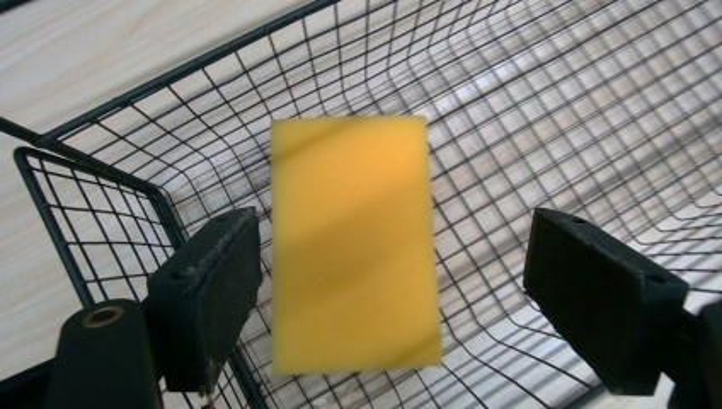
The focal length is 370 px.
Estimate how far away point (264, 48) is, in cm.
20.4
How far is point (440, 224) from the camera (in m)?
0.19
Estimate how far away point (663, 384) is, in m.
0.18
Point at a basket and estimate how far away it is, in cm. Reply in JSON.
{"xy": [562, 89], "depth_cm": 20.2}
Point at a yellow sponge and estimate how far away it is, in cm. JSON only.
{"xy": [355, 276], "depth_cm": 14.9}
